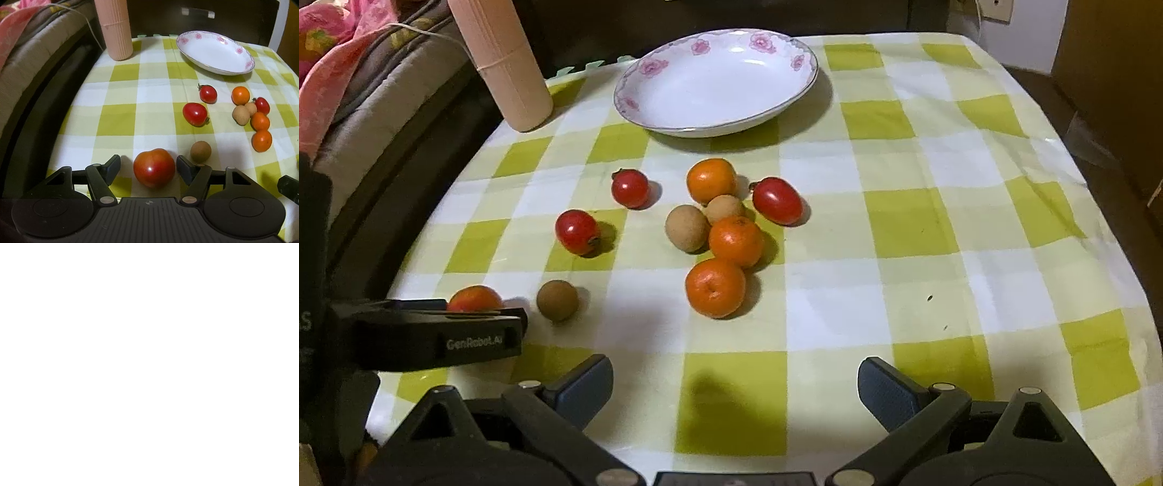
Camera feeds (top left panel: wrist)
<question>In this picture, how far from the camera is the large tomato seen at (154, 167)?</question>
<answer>The z-distance from the camera to the large tomato seen at (154, 167) is 12.6 centimeters.</answer>
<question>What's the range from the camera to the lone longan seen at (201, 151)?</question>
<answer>The camera sees the lone longan seen at (201, 151) at a depth of 15.3 centimeters.</answer>
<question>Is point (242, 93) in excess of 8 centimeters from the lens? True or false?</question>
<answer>true</answer>
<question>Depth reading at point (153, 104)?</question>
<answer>Point (153, 104) sits 21.5 centimeters from the camera.</answer>
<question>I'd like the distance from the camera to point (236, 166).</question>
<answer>In this image, the depth of point (236, 166) is roughly 15.4 centimeters.</answer>
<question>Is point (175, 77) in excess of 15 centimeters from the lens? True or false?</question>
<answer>true</answer>
